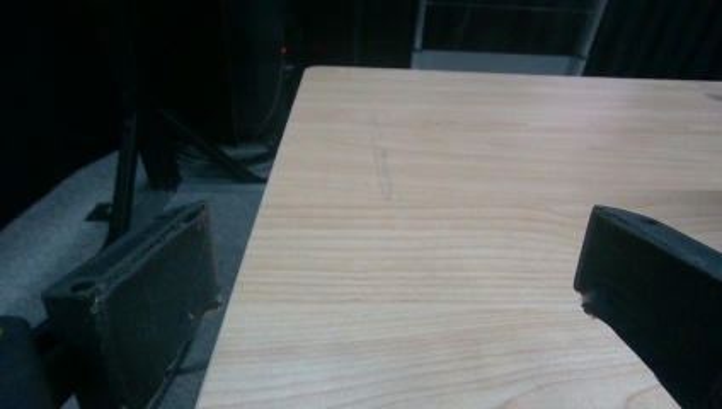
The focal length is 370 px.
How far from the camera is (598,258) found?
0.083 m

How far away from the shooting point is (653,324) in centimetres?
7.1

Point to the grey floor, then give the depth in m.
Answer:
(50, 222), 1.138 m

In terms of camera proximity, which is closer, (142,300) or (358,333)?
(142,300)

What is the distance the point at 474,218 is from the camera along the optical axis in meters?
0.230

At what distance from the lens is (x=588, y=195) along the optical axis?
26.0 centimetres

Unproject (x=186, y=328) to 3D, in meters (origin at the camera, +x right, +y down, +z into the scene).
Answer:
(-0.037, 0.026, 0.078)

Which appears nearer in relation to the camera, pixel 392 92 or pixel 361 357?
pixel 361 357

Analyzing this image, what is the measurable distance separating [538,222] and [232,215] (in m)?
1.105

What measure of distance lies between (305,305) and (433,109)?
28.7 centimetres

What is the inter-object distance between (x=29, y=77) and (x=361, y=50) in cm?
119.5

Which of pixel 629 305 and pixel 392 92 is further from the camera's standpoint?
pixel 392 92

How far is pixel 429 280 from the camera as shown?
0.603ft

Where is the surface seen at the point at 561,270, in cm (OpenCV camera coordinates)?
(10.6, 3.5, 19.5)

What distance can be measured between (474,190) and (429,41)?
1485mm

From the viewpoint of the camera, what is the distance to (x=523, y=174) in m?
0.281

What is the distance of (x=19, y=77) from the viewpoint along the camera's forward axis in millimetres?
1101

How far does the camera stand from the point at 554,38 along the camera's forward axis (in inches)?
62.49
